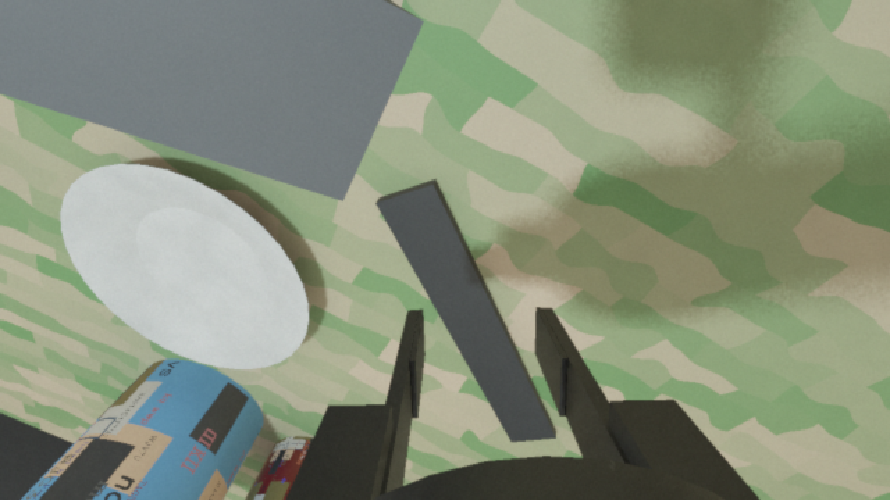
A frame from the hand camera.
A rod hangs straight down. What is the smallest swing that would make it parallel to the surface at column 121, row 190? 65°
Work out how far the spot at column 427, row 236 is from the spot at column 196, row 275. 16 centimetres
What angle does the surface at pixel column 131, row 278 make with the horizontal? 27°
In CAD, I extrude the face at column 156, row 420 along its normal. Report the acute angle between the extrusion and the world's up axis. 89°
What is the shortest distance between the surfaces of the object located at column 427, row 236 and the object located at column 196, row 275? 6 centimetres
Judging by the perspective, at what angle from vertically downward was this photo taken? 37°
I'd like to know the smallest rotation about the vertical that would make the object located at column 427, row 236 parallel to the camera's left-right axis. 66°
